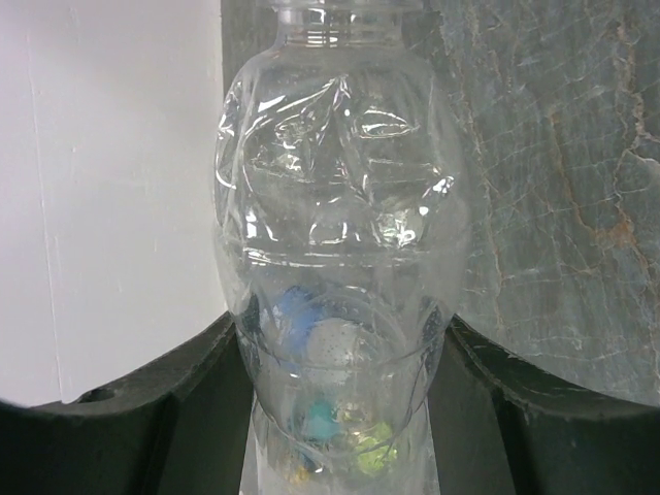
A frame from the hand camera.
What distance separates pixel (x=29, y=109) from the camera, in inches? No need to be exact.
23 inches
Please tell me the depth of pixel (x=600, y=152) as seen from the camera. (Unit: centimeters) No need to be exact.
20 centimeters
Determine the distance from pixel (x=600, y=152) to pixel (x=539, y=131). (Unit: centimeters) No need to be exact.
3 centimeters
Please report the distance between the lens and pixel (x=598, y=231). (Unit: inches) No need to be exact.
8 inches
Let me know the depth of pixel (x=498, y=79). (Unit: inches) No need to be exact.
10 inches
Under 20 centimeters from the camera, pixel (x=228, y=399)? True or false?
true
